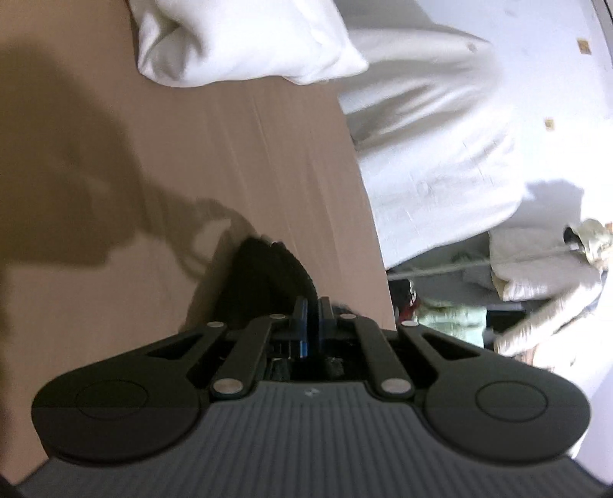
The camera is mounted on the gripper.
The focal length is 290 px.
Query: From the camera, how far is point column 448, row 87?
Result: 64.8 centimetres from the camera.
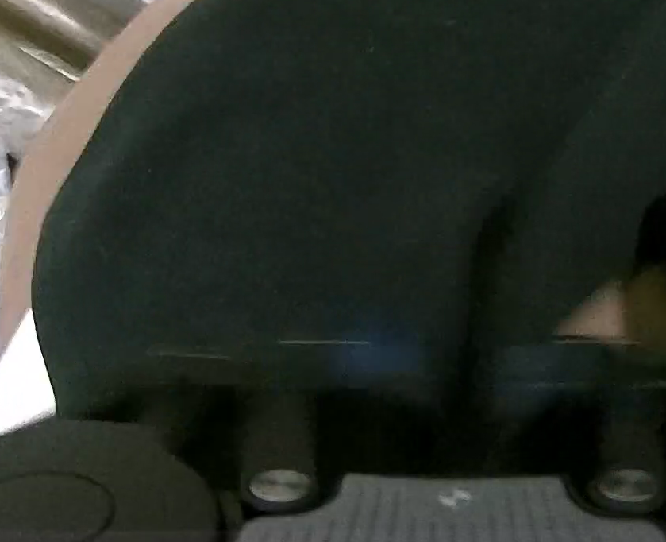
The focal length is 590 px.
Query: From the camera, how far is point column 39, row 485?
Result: 6.6 centimetres from the camera.
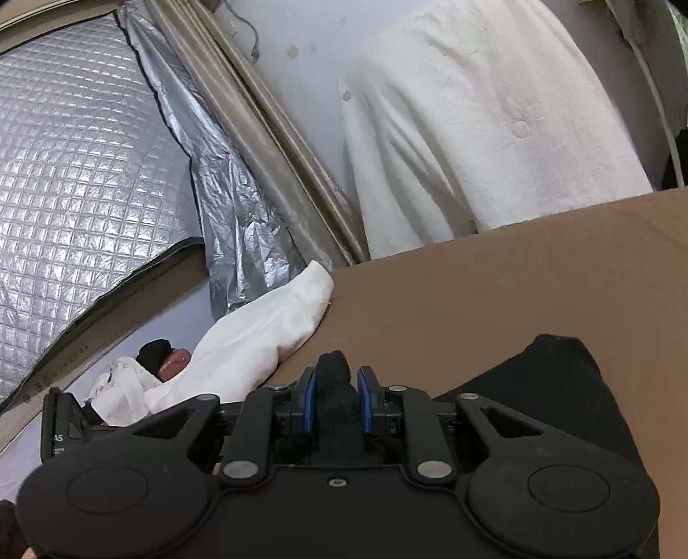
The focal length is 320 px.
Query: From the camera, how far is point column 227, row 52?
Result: 124.6 centimetres from the camera.
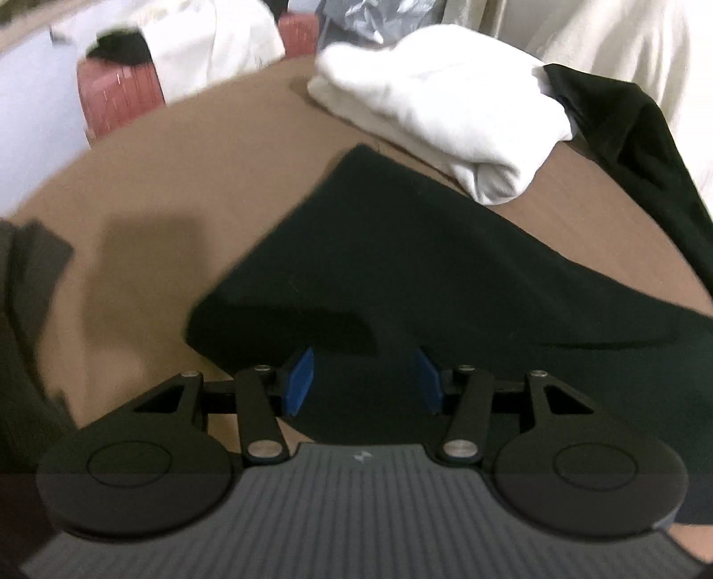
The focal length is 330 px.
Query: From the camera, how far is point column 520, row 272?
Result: 25.3 centimetres from the camera.
